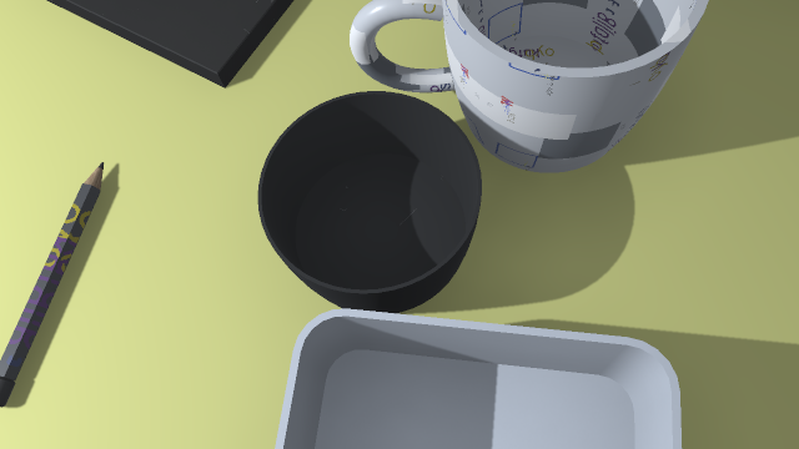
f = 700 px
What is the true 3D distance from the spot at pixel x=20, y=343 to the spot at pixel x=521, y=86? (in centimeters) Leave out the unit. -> 21.4
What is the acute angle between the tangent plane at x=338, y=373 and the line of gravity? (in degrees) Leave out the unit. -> 90
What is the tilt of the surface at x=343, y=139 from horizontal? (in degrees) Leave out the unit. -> 83
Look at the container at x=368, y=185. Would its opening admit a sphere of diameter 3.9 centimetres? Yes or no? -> yes
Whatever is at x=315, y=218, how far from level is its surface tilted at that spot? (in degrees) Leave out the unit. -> 0
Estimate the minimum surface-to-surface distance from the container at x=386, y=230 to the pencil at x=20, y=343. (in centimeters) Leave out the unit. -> 8.5
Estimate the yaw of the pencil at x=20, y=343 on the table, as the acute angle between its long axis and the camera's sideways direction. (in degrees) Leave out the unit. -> 76
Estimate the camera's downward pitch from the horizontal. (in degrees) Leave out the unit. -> 66
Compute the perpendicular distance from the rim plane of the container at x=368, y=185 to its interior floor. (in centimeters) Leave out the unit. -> 3.9
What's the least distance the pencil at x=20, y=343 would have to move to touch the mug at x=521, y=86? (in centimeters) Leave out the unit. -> 12.2
